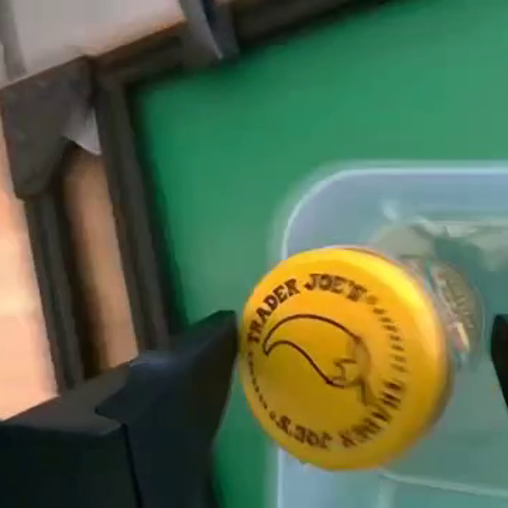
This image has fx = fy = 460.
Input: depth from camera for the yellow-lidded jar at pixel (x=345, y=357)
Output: 95 mm.
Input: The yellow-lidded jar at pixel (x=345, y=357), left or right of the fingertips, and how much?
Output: Left by 4 mm.
